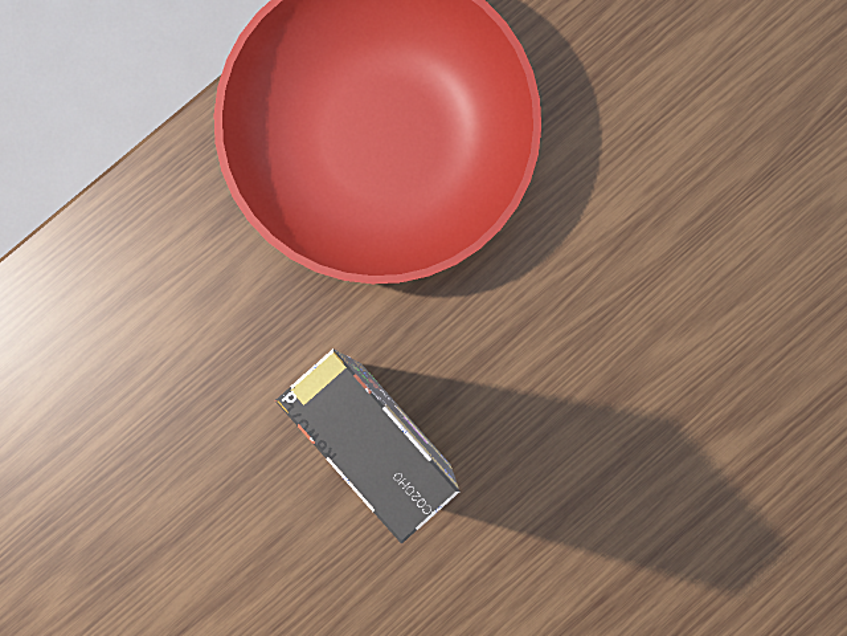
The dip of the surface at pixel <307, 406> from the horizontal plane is 0 degrees.
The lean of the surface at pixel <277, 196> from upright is 44 degrees.
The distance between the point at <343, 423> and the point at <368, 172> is 17.1 centimetres.
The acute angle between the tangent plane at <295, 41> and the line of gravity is 42 degrees.
